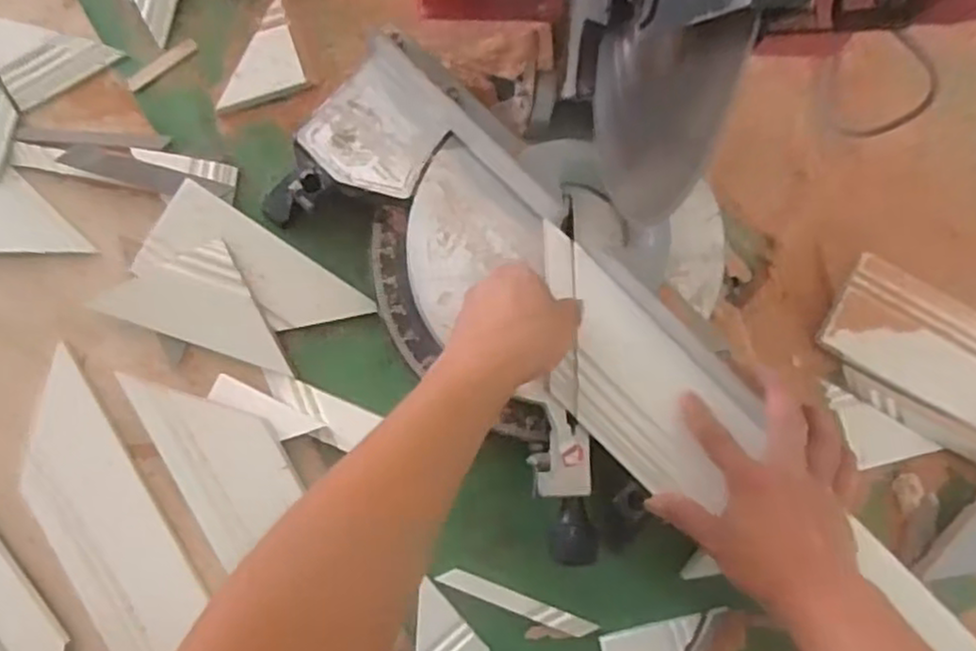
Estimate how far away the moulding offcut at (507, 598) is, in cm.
65.0
